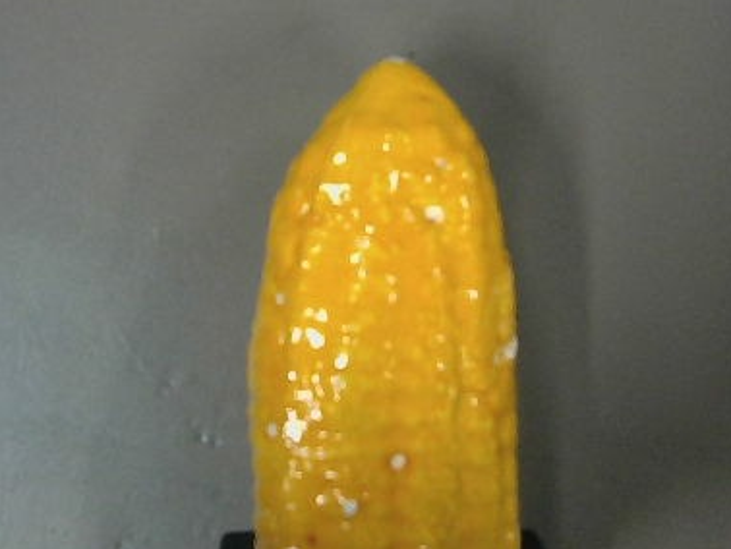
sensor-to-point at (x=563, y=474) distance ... 16.3 centimetres
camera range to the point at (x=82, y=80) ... 14.9 centimetres
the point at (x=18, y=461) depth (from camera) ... 15.8 centimetres
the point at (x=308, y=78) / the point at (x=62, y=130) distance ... 4.3 centimetres
